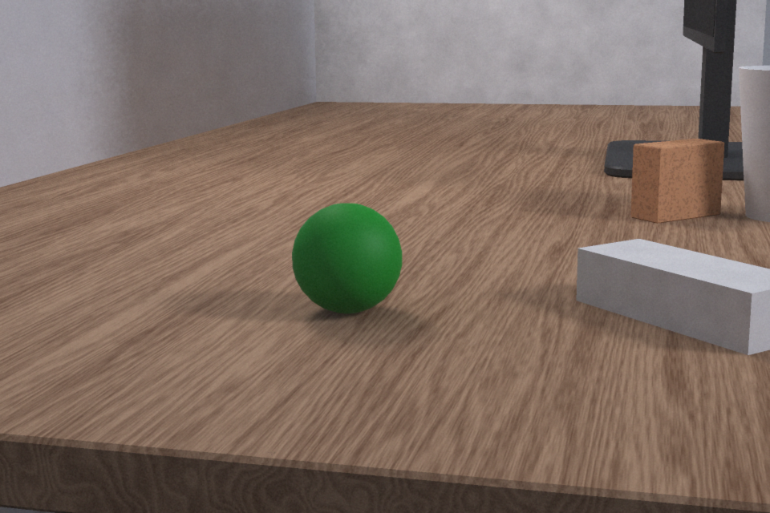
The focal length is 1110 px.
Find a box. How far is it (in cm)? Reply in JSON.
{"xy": [677, 179], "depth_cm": 80.4}
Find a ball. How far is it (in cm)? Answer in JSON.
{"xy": [346, 258], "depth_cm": 54.3}
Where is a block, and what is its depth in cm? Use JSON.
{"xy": [679, 292], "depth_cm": 53.0}
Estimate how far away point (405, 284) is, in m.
0.63
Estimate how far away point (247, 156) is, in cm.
119.3
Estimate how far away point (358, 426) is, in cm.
41.8
